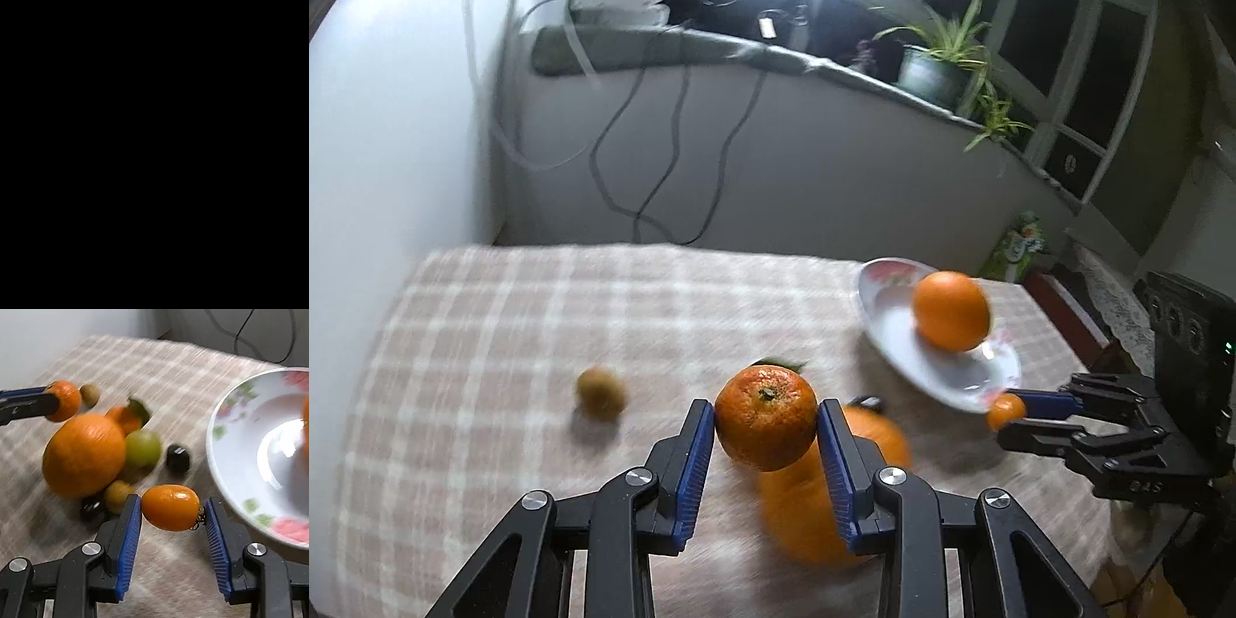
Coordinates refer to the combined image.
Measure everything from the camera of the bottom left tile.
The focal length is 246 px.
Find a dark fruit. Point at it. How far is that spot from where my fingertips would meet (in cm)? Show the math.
Where the fingertips would meet: at (172, 508), depth: about 12.9 cm
Dark fruit: at (178, 457), depth: about 19.6 cm
Forward = object depth - fingertip depth = 19.6 - 12.9 = 6.7 cm
Right of the fingertips: about 0.5 cm
Down from the fingertips: about -2.3 cm
Straight-line distance = sqrt(forward^2 + right^2 + down^2) = sqrt(6.7^2 + 0.5^2 + (-2.3)^2) = 7.1 cm
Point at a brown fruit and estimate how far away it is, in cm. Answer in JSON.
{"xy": [117, 494], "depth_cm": 18.0}
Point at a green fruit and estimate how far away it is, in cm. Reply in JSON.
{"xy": [143, 448], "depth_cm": 20.5}
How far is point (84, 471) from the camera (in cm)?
16.3
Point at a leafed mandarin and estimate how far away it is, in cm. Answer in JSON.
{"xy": [125, 418], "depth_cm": 22.4}
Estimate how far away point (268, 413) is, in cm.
21.2
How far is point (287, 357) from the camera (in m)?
0.538
